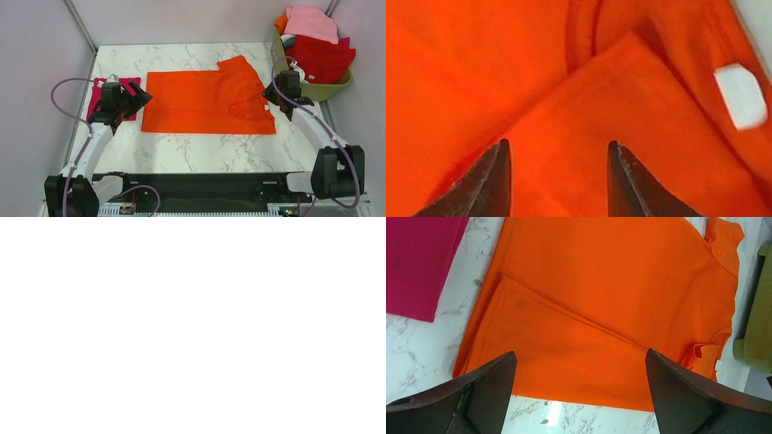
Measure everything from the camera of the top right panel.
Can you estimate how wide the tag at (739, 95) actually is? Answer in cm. Roughly 1.6 cm
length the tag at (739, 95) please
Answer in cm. Roughly 2.8 cm
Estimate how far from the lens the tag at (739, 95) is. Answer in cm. Roughly 24.4 cm
